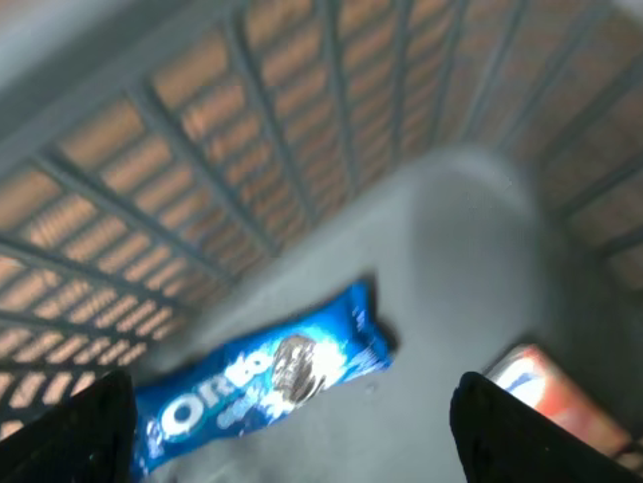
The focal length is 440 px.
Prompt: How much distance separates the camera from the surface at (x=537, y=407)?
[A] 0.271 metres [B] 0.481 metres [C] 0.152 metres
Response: A

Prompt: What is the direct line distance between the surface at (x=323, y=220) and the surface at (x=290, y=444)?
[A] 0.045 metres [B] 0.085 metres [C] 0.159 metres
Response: C

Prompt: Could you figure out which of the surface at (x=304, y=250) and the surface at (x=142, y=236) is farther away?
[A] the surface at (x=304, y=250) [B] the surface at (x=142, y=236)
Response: A

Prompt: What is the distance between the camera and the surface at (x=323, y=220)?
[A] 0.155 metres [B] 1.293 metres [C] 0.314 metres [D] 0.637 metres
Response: C

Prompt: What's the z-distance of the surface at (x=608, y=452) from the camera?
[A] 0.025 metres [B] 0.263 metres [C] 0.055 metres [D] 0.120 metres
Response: B

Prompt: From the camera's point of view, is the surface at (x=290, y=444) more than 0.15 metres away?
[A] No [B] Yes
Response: B

